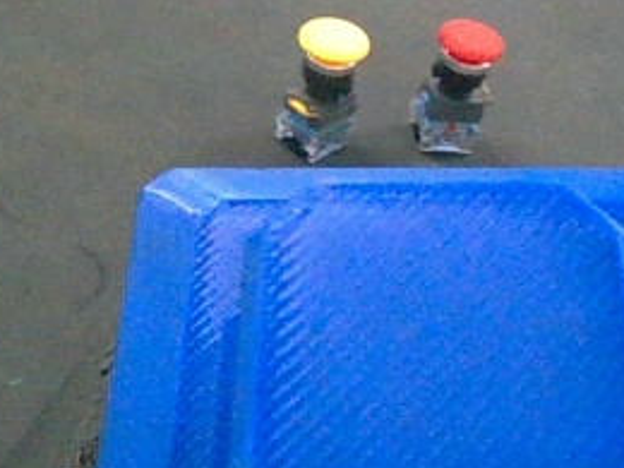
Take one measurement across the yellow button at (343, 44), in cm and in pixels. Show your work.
Actual size ≈ 3.7 cm
Opposite edges: (301, 44), (368, 44)
Apparent size = 368 − 301 = 67 px
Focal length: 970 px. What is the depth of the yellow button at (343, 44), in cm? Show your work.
Distance = focal length × actual size ÷ apparent size = 970 × 3.7 ÷ 67 = 53.6 cm
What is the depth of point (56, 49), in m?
0.61
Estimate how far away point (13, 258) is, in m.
0.47
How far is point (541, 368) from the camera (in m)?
0.07
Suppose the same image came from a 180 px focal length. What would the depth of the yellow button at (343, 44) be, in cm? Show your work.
Distance = focal length × actual size ÷ apparent size = 180 × 3.7 ÷ 67 = 9.9 cm
